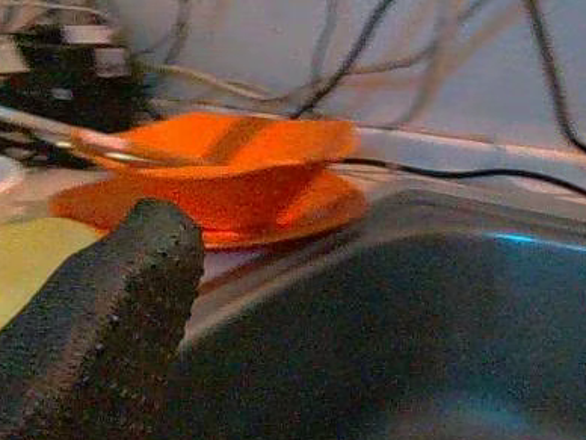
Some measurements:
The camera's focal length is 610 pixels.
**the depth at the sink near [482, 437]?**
About 45.0 cm

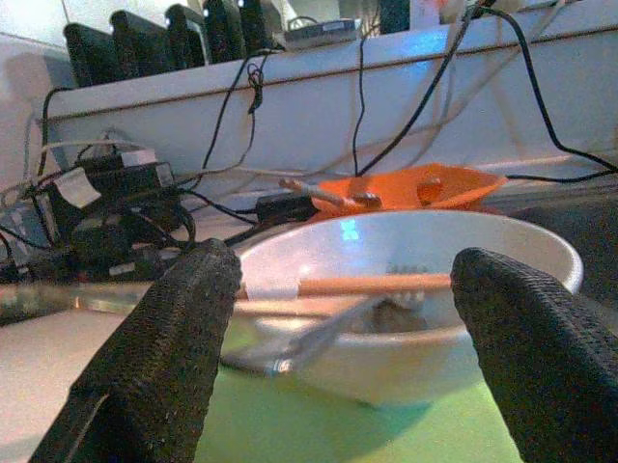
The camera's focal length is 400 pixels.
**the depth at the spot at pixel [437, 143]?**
About 56.2 cm

